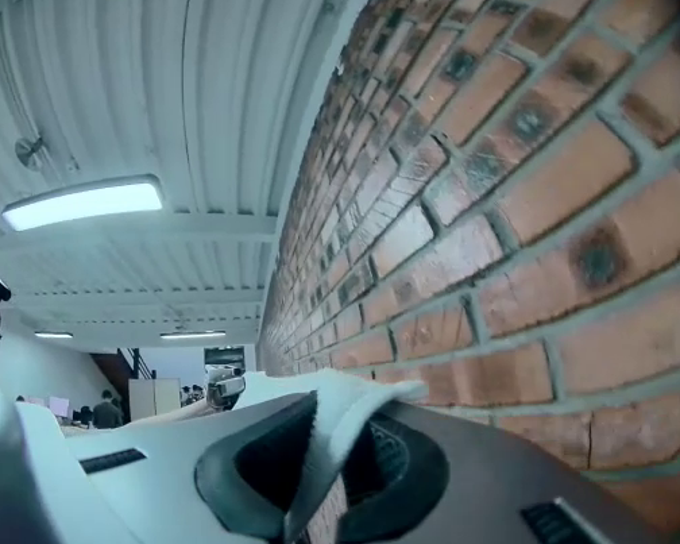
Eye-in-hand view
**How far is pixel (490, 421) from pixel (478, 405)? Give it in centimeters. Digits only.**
1.9

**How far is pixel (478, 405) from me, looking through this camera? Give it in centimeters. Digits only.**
14.8

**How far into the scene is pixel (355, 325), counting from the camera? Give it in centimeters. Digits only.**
36.9

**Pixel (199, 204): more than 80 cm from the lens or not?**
yes

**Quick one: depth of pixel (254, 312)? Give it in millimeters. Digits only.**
3687

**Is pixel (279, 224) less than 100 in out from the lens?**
yes

